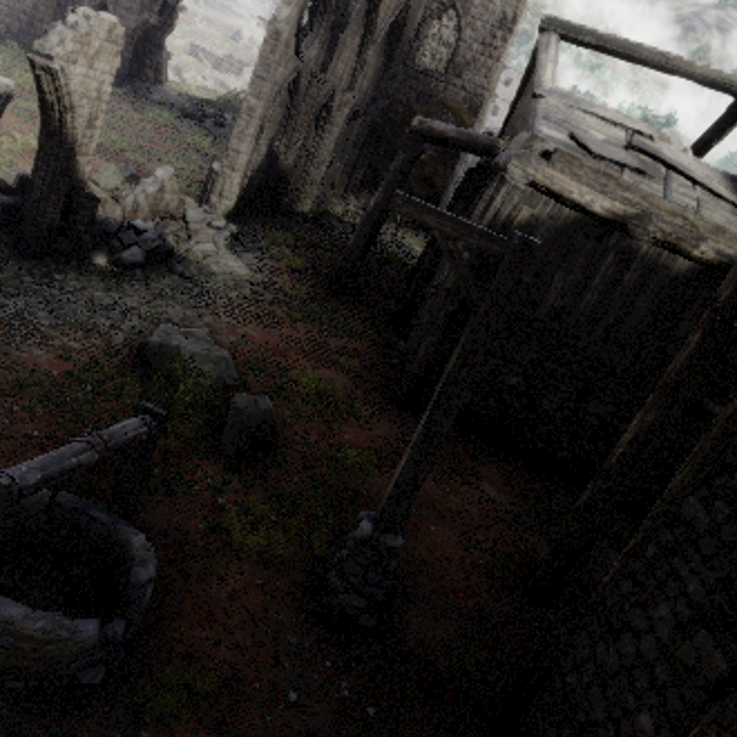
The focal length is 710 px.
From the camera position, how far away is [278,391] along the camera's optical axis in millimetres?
12531

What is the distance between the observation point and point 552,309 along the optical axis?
14.0 meters

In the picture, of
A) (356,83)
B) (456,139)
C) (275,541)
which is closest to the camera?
(275,541)

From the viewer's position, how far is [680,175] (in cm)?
1421

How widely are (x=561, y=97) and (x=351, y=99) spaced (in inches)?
549

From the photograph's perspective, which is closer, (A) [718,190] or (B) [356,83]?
(A) [718,190]

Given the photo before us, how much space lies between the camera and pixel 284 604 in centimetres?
820

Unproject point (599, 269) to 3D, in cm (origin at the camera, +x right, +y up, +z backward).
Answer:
(444, 186, -1378)

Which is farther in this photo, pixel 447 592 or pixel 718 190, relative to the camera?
pixel 718 190

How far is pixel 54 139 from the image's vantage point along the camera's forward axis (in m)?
12.9

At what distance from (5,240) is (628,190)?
1189cm

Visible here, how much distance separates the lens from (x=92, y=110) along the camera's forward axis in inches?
530

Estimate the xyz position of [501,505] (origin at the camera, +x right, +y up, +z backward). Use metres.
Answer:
(2.30, -2.38, -12.15)

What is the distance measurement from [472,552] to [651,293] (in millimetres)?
6667

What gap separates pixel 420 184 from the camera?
35172 mm

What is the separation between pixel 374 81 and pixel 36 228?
20.2 m

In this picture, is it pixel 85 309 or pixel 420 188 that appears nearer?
pixel 85 309

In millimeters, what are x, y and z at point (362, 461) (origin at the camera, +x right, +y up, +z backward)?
(-75, -1554, -11708)

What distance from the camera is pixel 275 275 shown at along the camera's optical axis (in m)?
18.3

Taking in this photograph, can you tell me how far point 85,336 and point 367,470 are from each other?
5.09 metres

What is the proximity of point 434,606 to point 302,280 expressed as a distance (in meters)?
11.5

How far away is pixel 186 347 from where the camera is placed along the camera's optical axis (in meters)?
11.7

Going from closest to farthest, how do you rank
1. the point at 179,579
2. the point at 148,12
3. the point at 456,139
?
the point at 179,579
the point at 456,139
the point at 148,12
